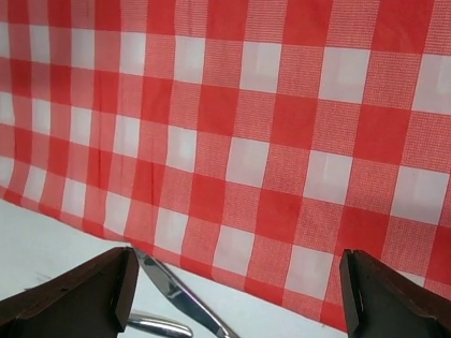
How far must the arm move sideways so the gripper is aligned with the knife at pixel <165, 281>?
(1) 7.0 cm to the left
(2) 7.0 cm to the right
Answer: (1)
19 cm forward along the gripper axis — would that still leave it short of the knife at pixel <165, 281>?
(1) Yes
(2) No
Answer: (2)
